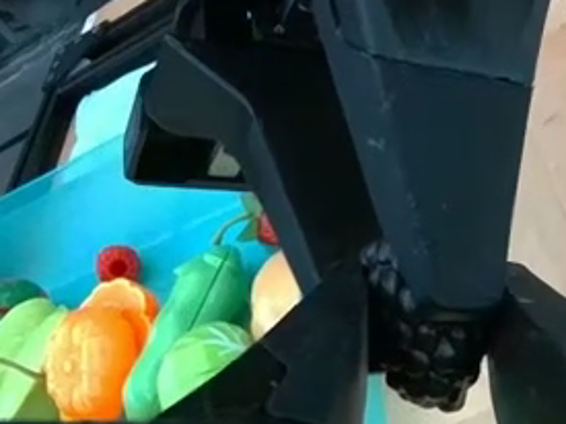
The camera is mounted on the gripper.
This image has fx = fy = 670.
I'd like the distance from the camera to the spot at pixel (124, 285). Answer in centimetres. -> The camera is 32.0 centimetres from the spot at pixel (124, 285).
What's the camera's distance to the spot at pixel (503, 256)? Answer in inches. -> The camera is 3.4 inches from the spot at pixel (503, 256).
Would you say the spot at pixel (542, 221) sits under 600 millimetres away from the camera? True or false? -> true
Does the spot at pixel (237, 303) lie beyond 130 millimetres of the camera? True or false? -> true
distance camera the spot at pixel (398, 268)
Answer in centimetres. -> About 9.2 centimetres from the camera.
